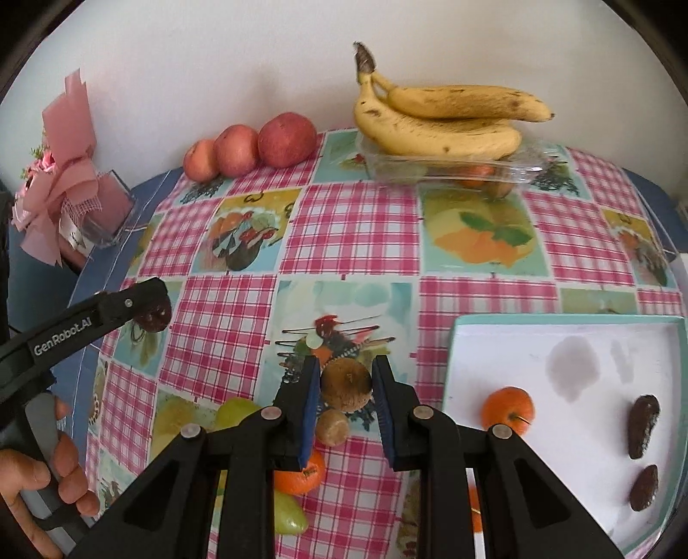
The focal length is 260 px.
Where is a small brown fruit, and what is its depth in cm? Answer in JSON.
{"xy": [345, 381], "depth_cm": 11.8}
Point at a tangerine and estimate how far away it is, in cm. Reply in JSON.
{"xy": [510, 406], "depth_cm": 12.5}
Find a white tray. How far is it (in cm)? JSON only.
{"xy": [548, 356], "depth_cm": 15.2}
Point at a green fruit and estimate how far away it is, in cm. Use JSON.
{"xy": [232, 412], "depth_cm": 15.8}
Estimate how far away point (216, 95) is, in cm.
29.5
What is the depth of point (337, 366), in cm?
12.3
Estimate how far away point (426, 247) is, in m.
0.213
